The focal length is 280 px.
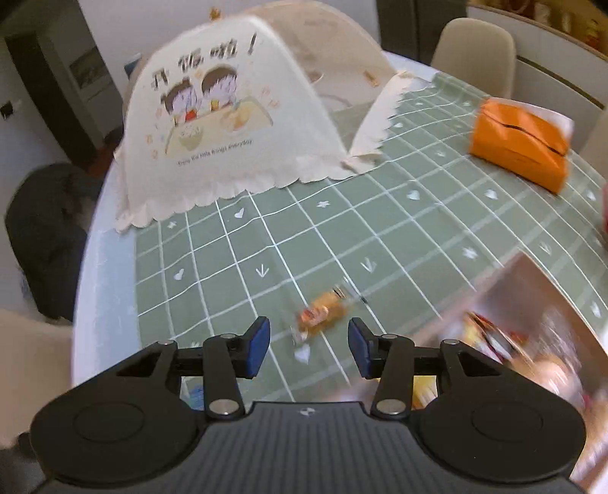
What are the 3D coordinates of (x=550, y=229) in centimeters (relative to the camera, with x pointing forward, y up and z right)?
(25.2, 3.4, 29.8)

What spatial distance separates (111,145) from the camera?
285.1 centimetres

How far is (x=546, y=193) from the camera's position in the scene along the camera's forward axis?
281mm

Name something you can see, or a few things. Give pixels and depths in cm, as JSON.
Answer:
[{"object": "green checked tablecloth", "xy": [266, 243], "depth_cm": 31.6}, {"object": "small orange-wrapped candy", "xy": [322, 311], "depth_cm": 25.6}]

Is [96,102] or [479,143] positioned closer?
[479,143]

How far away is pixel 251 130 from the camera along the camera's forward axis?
35.6 cm

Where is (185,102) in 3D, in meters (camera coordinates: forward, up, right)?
(0.340, 0.224, -0.178)

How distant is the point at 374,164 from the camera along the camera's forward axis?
14.25 inches

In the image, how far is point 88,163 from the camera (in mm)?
2693

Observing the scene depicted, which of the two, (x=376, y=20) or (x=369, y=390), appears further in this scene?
(x=376, y=20)

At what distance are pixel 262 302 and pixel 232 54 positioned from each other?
0.340 m

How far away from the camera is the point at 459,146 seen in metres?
0.361

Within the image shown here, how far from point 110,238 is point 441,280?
492 mm

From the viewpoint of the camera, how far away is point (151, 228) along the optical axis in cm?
38.2

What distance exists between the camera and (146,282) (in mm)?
321

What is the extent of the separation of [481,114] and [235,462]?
422 mm

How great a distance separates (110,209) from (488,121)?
2.165ft

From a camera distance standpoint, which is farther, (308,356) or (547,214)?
(547,214)
